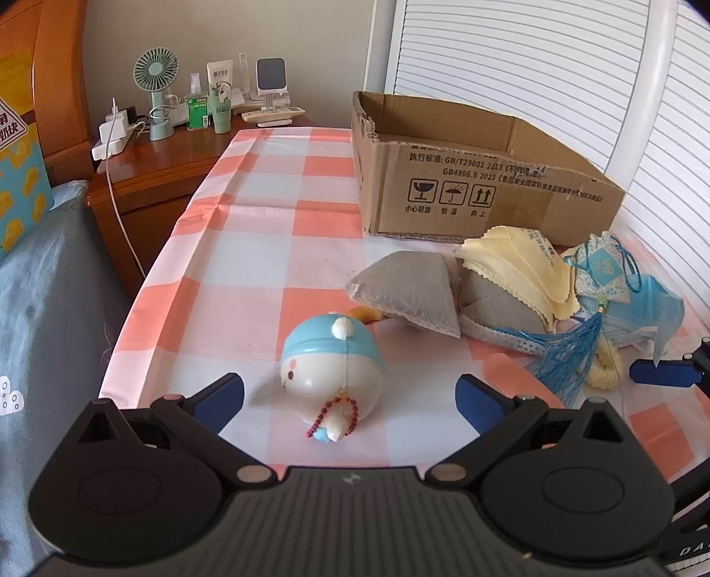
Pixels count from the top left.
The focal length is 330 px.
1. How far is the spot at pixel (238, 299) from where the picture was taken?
roughly 0.193 m
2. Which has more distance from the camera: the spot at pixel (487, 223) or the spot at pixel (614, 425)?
the spot at pixel (487, 223)
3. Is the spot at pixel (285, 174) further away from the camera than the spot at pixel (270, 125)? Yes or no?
no
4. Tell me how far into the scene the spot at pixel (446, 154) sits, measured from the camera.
roughly 0.201 m
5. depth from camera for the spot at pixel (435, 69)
roughly 0.693 m
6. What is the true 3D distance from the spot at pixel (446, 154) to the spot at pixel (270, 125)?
roughly 0.527 m
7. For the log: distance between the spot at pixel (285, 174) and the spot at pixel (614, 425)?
roughly 0.330 m
